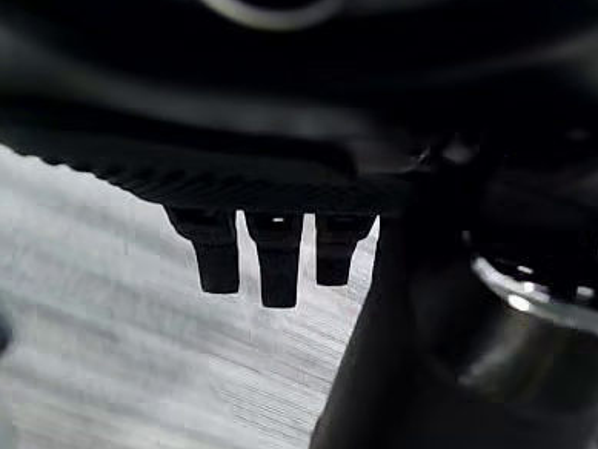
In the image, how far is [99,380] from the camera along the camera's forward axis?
1.773 feet

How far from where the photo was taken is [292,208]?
84 millimetres

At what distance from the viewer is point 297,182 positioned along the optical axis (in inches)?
2.88

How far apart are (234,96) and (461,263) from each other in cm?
3.5

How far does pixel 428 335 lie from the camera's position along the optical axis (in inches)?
2.37

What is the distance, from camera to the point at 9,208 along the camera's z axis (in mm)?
563

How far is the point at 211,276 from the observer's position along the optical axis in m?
0.16

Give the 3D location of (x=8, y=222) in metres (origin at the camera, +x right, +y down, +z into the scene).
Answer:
(-0.327, 0.001, 0.558)

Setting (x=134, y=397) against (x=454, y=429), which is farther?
(x=134, y=397)

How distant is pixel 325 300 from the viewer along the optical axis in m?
0.61

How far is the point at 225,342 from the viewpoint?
580mm

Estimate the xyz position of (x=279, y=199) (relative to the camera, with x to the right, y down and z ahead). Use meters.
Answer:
(-0.003, -0.004, 0.080)

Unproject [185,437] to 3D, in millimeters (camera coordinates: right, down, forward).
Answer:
(-139, 258, 545)

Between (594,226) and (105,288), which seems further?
(105,288)

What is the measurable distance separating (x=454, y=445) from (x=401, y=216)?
34mm

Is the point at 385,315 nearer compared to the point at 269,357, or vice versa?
the point at 385,315

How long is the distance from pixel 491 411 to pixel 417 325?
0.049 feet

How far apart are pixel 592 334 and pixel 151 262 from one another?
22.57 inches

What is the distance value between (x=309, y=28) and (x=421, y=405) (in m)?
0.05

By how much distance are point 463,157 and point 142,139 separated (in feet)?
0.14

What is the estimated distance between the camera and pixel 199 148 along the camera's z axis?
66mm
